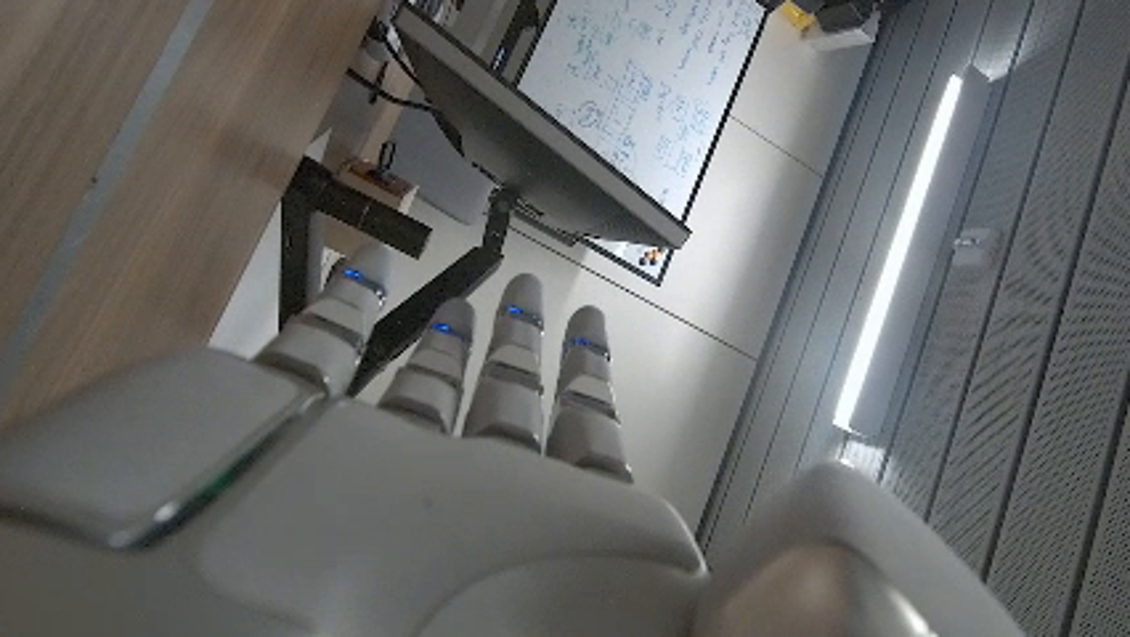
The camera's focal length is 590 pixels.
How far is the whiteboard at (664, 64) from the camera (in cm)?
224.6
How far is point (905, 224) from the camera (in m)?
1.96
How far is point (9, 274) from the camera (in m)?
0.24
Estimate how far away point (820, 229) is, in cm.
264.7
